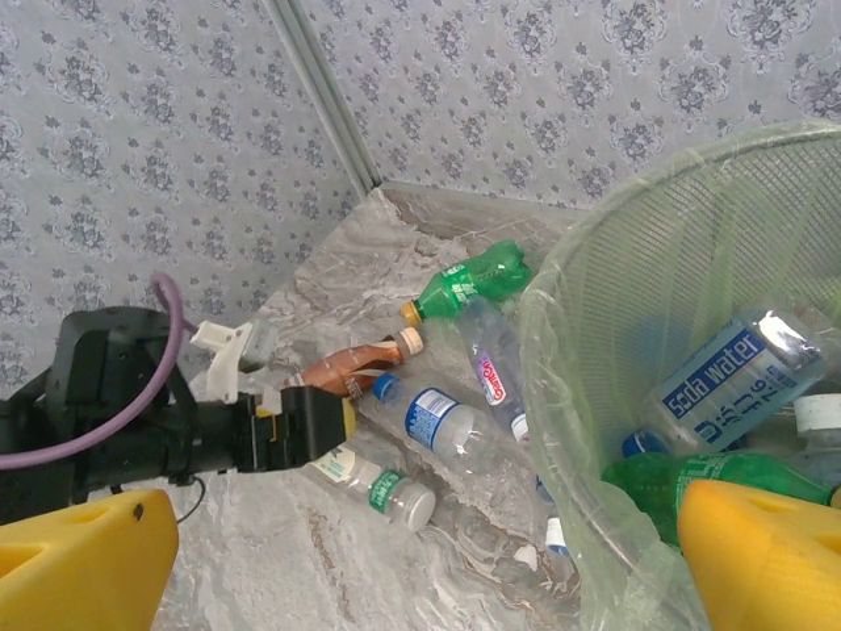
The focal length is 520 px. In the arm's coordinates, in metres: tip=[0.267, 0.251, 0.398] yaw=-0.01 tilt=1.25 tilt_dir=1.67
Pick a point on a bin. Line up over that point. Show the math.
Bin: at (618, 309)
Going straight down, the gripper lands: below the image
Gap right in the image ≈ 0.072 m
Gap up in the image ≈ 0.175 m
Image right, in the arm's axes = (cos(yaw), sin(yaw)) = (cos(-0.01), sin(-0.01)) = (1.000, -0.010)
Image up, in the arm's axes = (-sin(yaw), cos(yaw)) = (0.010, 1.000)
Move = gap right × image right + gap up × image up = 0.072 × (1.000, -0.010) + 0.175 × (0.010, 1.000) = (0.074, 0.174) m
Target = tip + move = (0.267, 0.251) + (0.074, 0.174) = (0.341, 0.425) m
Length of the move = √(0.074² + 0.174²) = 0.189 m
Lined up to begin with (within 0.02 m)? 0.189 ≥ 0.02, so no
